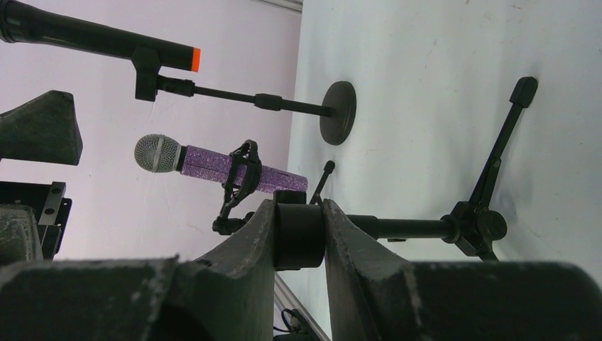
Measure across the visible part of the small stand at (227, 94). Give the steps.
Physical size ≈ 31.5 cm
Edges: (136, 79), (354, 115)
Size in pixels = √((354 − 136)² + (115 − 79)²) = 221 px
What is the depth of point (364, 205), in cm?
43.6
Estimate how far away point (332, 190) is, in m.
0.533
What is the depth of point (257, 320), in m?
0.071
